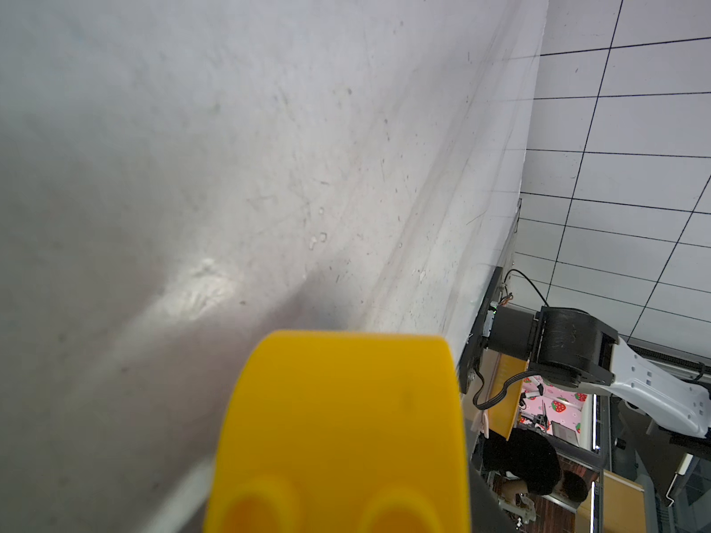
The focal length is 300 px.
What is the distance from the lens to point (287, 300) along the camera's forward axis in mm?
83

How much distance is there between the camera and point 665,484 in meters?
0.432

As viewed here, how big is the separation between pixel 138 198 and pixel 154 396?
0.117 feet

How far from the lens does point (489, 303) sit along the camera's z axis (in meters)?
0.436

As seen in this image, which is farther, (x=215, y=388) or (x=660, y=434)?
(x=660, y=434)

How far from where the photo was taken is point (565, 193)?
1.817 ft

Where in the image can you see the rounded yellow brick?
(337, 415)

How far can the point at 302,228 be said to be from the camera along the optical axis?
0.263 ft

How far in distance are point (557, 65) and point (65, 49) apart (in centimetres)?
61.7

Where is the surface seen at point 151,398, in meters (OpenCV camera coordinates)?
(-0.039, 0.024, 0.059)

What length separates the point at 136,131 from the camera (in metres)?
0.047

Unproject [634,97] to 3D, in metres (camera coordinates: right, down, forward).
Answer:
(0.418, -0.237, 0.438)

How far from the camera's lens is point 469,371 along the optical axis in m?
0.388

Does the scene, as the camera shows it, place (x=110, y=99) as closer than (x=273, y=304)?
Yes

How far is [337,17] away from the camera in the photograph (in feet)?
0.240

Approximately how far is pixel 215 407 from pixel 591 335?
1.397 feet

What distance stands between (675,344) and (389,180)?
0.831 m

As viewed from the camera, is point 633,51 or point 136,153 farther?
point 633,51
